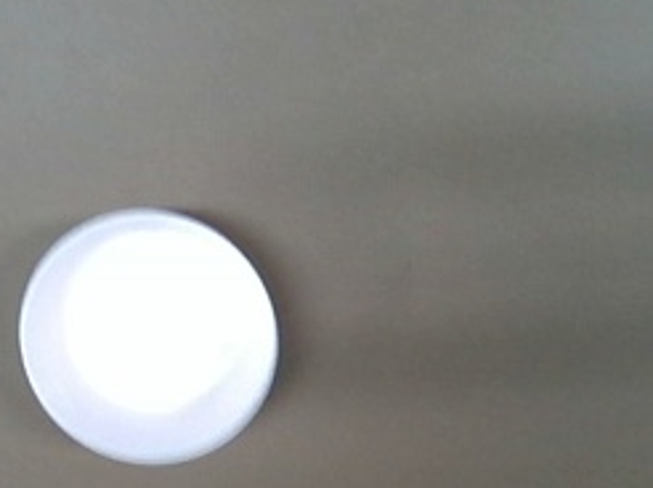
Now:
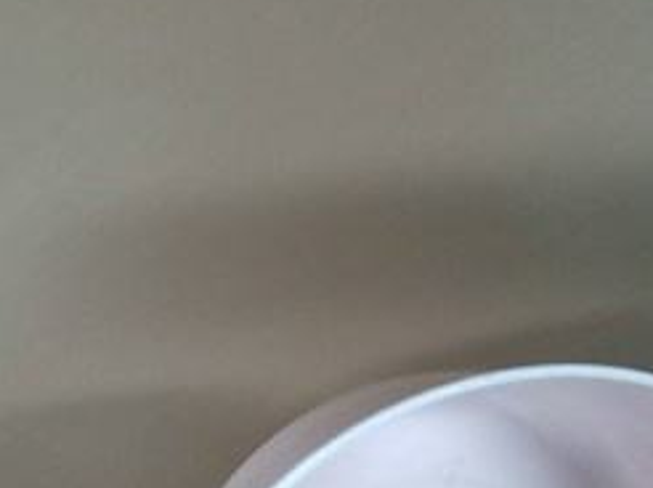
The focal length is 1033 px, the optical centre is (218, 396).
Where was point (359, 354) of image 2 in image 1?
[280, 67]
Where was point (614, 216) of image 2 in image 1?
[409, 7]
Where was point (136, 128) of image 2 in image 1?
out of view
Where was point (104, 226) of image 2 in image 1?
out of view
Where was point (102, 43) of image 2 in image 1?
out of view
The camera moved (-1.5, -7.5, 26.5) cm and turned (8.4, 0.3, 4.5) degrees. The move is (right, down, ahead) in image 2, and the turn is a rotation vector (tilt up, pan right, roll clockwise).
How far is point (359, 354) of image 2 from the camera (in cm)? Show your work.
Same point in image 1: (280, 67)
Lens distortion: small
With the camera's turn undone = (280, 67) rotated by (-8.4, -0.3, -4.5) degrees = (253, 224)
Shift in y = 224 - 354 = -130 px
Pixels from centre = 224 - 396 = -172 px
Depth = (focal length × move down - pixels from centre × move ahead) / shift = (1033 × (-7.5) - (-172) × 26.5) / (-130) = (-7747.5 - (-4558)) / (-130) = -3189.5 / (-130) = 24.5 cm
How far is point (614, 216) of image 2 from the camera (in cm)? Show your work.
Same point in image 1: (409, 7)
Lens distortion: small
With the camera's turn undone = (409, 7) rotated by (-8.4, -0.3, -4.5) degrees = (371, 159)
Shift in x = 371 - 614 = -243 px
Pixels from centre = 371 - 218 = 153 px
Depth = (focal length × move right - pixels from centre × move ahead) / shift = (1033 × (-1.5) - 153 × 26.5) / (-243) = (-1549.5 - 4054.5) / (-243) = -5604 / (-243) = 23.1 cm
